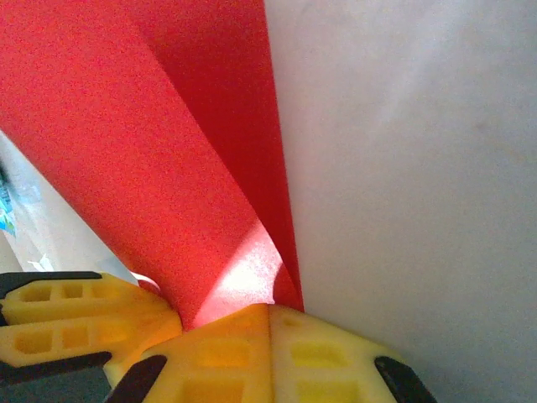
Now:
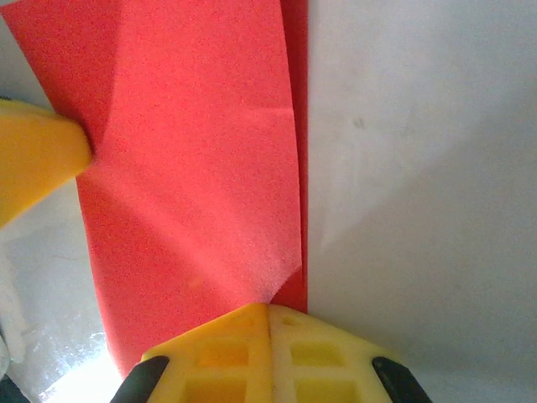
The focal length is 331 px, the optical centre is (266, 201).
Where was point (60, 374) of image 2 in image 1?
hidden
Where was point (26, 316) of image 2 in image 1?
hidden
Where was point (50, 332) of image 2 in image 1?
hidden
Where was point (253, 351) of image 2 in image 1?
on the gripper
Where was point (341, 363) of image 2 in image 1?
on the gripper
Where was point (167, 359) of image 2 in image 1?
on the gripper
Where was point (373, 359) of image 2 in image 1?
on the gripper
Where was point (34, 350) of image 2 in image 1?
hidden
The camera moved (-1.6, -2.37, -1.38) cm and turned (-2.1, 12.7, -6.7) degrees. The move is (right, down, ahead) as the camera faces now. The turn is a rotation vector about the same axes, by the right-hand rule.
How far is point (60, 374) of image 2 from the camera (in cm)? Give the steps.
Same point in image 1: hidden, so can't triangulate
Depth ≈ 23.7 cm
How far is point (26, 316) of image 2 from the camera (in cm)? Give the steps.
Same point in image 1: hidden, so can't triangulate
Depth ≈ 23.2 cm
